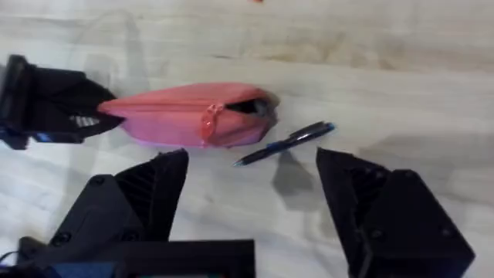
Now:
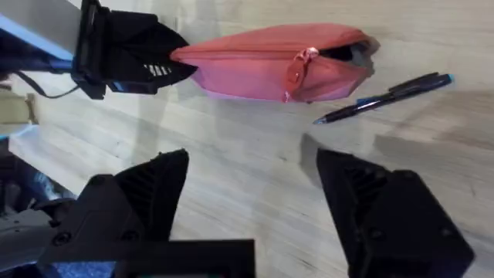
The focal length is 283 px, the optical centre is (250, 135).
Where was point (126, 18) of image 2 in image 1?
[55, 75]
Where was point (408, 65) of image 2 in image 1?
[303, 115]
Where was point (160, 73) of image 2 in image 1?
[87, 124]
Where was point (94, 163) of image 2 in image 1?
[15, 217]
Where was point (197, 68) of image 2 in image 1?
[124, 119]
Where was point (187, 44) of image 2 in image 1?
[114, 98]
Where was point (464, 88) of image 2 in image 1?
[345, 133]
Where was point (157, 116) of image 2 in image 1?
[88, 165]
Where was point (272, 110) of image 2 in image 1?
[198, 155]
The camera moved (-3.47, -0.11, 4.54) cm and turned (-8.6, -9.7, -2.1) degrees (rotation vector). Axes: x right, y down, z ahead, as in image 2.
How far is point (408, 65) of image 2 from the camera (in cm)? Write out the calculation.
Match in image 1: (303, 115)
Lens distortion: small
Without the rotation = (303, 115) rotated by (8.6, 9.7, 2.1) degrees = (358, 72)
Parallax in x = 358 − 408 = -50 px
Pixels from centre = 358 − 250 = 108 px
Depth = (focal length × move right − pixels from centre × move ahead) ÷ parallax = (283 × (-3.47) − 108 × 4.54) ÷ (-50) = (-982.01 − 490.32) ÷ (-50) = -1472.33 ÷ (-50) = 29.4 cm
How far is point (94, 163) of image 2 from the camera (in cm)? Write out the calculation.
Match in image 1: (15, 217)
Lens distortion: small
Without the rotation = (15, 217) rotated by (8.6, 9.7, 2.1) degrees = (90, 159)
Parallax in x = 90 − 94 = -4 px, too small to triangulate
Depth ≈ 59.9 cm
